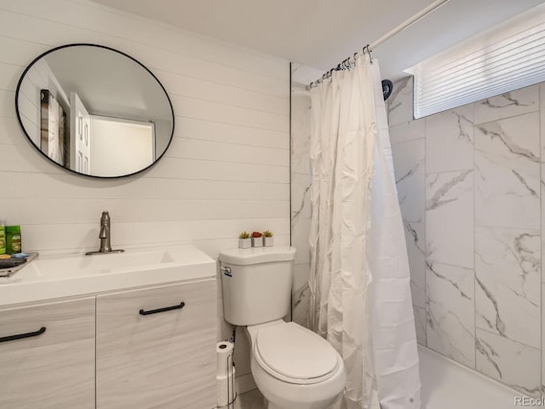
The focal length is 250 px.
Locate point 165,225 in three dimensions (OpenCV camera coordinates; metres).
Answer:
(-0.64, 0.13, 1.52)

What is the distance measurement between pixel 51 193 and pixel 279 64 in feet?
5.46

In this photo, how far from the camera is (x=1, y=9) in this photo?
1184mm

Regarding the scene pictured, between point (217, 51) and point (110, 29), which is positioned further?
point (217, 51)

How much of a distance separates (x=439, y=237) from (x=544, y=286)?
616mm

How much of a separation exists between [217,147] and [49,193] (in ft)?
3.03

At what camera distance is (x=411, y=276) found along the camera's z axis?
2.17 m

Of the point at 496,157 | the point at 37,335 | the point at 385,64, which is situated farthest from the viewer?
the point at 385,64

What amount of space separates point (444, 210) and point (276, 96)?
5.03 feet

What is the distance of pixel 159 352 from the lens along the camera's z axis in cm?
102

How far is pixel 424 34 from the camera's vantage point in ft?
5.43

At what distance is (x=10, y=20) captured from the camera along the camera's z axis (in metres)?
1.20

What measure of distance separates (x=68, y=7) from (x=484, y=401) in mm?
3217

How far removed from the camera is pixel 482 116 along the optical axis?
1.74m

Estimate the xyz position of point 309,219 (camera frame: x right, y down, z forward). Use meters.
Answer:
(0.29, 0.12, 2.01)

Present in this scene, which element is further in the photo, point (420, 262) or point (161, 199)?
point (420, 262)

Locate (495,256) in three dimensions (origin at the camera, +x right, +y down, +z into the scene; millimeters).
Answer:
(1451, 336, 1678)

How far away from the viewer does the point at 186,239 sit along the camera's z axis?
62.2 inches

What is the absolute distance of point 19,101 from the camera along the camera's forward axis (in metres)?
1.20

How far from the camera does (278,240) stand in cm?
191

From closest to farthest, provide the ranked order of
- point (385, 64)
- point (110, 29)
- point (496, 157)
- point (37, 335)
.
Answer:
point (37, 335)
point (110, 29)
point (496, 157)
point (385, 64)

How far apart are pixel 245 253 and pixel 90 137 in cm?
107

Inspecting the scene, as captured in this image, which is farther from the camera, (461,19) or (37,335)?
(461,19)
